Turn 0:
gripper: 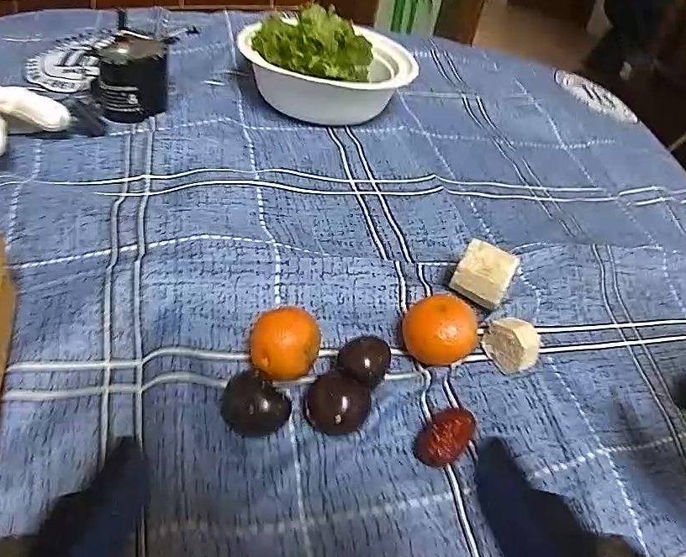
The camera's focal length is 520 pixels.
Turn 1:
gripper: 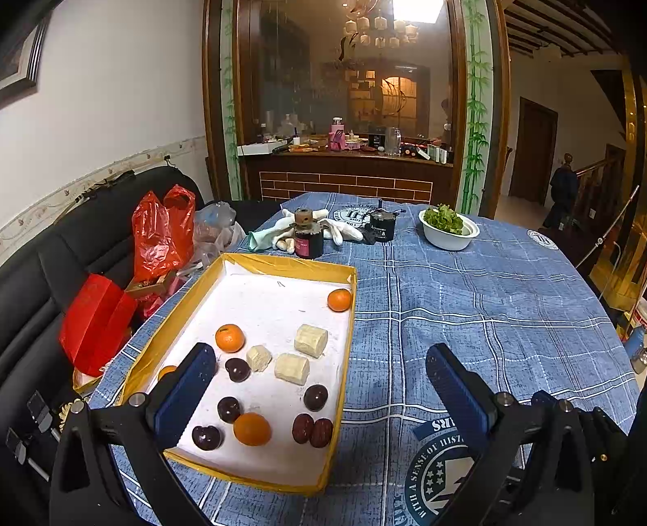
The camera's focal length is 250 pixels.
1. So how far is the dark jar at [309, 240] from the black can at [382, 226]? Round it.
7 inches
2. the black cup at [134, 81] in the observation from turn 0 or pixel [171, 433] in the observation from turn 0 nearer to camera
Pixel [171, 433] in the observation from turn 0
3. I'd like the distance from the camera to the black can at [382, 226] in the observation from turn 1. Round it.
21 inches
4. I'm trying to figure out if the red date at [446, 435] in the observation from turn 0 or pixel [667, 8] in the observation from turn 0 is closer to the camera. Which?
The red date at [446, 435] in the observation from turn 0
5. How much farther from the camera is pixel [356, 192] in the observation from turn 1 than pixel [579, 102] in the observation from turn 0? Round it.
28 inches
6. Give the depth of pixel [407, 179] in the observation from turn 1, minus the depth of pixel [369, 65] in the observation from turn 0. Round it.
29 inches
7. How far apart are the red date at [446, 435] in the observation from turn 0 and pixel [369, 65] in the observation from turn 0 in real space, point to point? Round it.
14 inches
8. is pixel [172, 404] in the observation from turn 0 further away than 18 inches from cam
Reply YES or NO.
NO
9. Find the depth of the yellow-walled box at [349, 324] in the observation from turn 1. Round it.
12 inches
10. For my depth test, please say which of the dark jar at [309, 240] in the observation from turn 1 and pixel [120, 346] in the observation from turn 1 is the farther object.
Pixel [120, 346] in the observation from turn 1
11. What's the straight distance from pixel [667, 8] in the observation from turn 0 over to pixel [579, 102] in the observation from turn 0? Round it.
108 inches
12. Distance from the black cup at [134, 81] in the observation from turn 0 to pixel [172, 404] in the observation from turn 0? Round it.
10 inches
